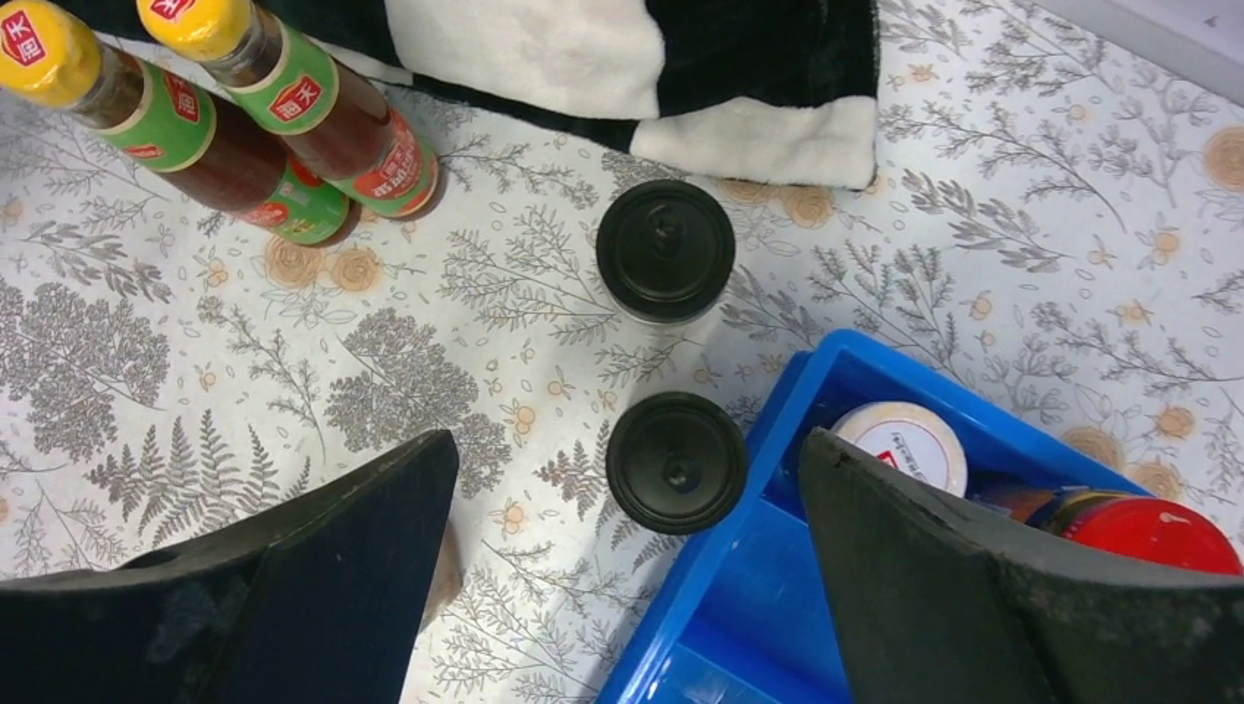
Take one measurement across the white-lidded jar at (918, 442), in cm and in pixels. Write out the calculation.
Physical size ≈ 5.4 cm
Edges: (856, 409), (967, 469)
Size in the image = √((967 - 856)² + (469 - 409)²) = 126 px
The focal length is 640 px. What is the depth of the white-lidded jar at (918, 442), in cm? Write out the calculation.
Distance from the camera = focal length · physical size / size in the image = 640 · 5.4 / 126 = 27.4 cm
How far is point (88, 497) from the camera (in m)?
0.394
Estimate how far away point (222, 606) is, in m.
0.065
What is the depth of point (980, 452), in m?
0.319
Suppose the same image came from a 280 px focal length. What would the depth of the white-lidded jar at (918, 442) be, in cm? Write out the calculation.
Distance from the camera = focal length · physical size / size in the image = 280 · 5.4 / 126 = 12.0 cm
